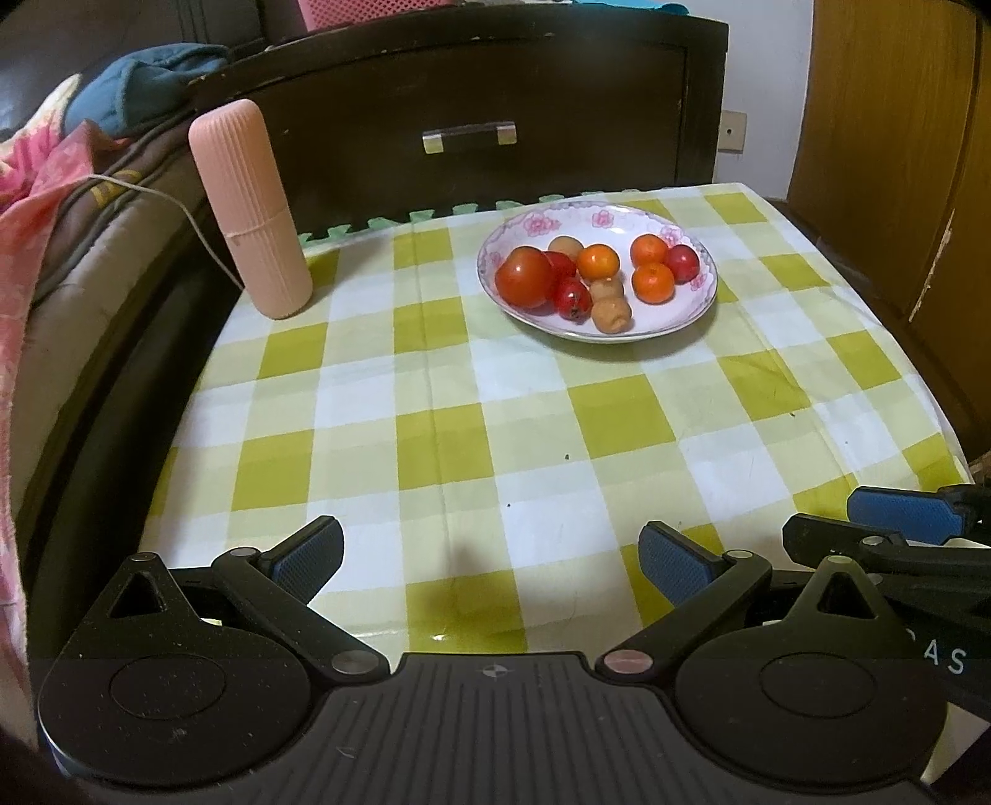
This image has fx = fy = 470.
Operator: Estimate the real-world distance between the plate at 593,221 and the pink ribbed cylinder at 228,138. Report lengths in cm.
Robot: ~31.0 centimetres
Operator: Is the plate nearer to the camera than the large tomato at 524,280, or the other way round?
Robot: the large tomato
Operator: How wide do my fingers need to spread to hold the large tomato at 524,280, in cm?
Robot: ~3.9 centimetres
